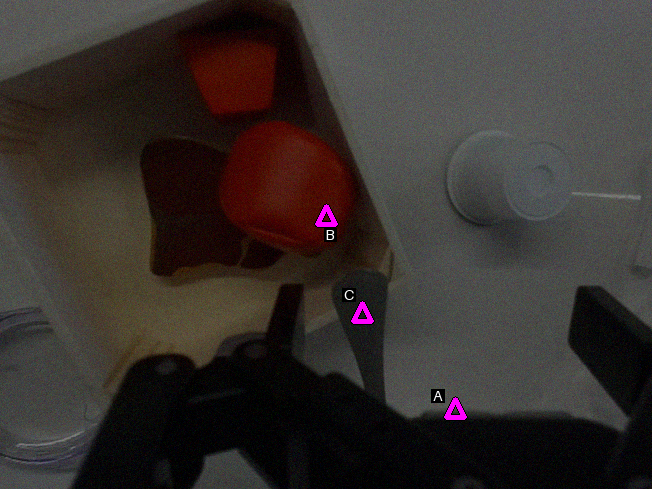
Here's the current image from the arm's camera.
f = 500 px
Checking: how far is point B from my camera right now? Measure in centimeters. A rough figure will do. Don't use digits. Twenty centimetres
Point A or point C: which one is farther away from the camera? Point A
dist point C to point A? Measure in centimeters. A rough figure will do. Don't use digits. Fifteen centimetres
